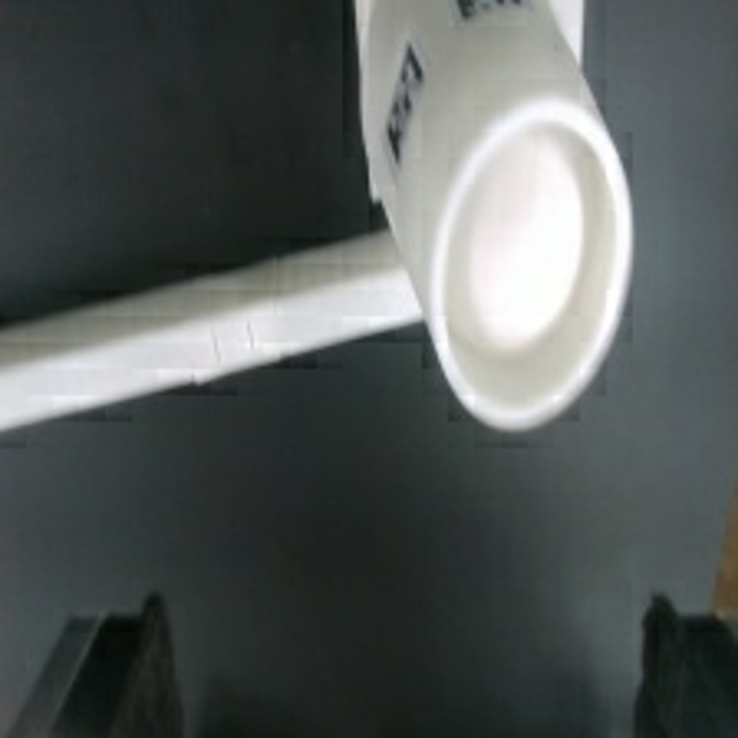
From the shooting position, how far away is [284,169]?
302mm

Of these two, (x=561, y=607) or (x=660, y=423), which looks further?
(x=561, y=607)

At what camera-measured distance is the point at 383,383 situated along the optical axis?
354mm

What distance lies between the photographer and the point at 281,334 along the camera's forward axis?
0.301 meters

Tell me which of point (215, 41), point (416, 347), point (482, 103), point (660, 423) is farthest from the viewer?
point (660, 423)

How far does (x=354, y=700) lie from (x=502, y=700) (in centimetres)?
13.4

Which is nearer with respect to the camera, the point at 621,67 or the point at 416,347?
the point at 621,67

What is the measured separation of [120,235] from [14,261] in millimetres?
63

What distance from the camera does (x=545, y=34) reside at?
15.9 cm

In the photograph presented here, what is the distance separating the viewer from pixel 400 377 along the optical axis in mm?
354

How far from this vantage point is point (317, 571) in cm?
40.3

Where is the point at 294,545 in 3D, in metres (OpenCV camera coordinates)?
(-0.060, 0.078, 0.393)

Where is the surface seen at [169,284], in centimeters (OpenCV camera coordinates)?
(-12.5, -2.7, 31.9)

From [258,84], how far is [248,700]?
0.294 metres

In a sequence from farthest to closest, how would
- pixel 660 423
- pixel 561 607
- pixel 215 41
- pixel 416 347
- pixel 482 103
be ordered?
1. pixel 561 607
2. pixel 660 423
3. pixel 416 347
4. pixel 215 41
5. pixel 482 103

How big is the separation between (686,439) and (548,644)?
146 mm

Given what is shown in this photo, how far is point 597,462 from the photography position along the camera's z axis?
0.391 meters

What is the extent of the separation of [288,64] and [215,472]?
17.0 centimetres

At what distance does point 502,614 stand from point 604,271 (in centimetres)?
31.0

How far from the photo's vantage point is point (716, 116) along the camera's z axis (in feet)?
1.027

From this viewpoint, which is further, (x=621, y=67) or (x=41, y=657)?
(x=41, y=657)

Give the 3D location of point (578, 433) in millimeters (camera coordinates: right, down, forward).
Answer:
(149, 29, 381)

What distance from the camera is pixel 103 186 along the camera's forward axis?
29.8 cm
